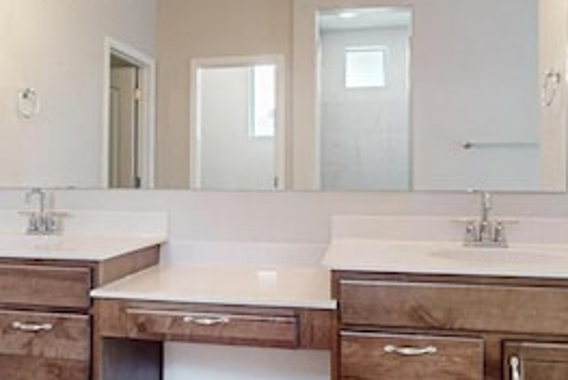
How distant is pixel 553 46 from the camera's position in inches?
104

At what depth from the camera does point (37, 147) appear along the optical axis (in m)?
2.87

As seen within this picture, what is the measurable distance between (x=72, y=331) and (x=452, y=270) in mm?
1185

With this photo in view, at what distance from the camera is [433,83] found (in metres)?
2.67

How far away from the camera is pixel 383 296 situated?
210 centimetres

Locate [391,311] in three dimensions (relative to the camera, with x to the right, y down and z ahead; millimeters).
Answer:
(300, 352, 2102)

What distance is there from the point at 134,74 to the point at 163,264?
791 millimetres

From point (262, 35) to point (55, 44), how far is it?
90 cm

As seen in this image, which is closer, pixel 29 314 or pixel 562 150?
pixel 29 314

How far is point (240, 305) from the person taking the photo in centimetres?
217

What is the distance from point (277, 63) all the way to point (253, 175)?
450 mm

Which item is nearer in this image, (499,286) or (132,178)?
(499,286)

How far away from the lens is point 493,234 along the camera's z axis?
258 cm

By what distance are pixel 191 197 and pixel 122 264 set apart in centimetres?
51

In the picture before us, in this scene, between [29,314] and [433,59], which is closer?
[29,314]

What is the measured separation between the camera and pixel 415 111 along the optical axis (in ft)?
8.79

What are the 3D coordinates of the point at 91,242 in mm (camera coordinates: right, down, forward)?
(-741, 203, 2587)

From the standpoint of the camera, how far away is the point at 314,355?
276 centimetres

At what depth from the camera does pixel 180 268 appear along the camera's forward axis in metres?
2.73

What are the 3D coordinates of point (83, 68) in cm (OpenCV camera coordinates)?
(-85, -52, 283)

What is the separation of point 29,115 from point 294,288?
140cm
